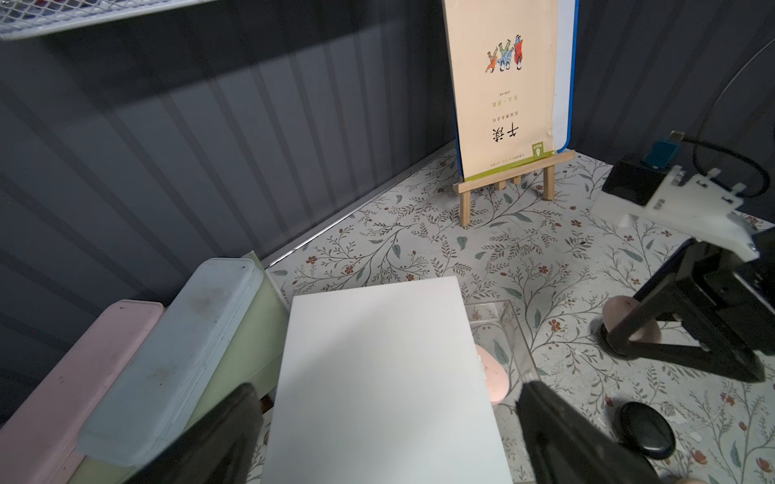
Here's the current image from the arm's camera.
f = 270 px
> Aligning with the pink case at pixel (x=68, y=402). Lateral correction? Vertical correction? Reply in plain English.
Shift 30.5 centimetres to the left and 15.8 centimetres down.
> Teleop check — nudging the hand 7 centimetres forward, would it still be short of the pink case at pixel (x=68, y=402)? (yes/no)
Yes
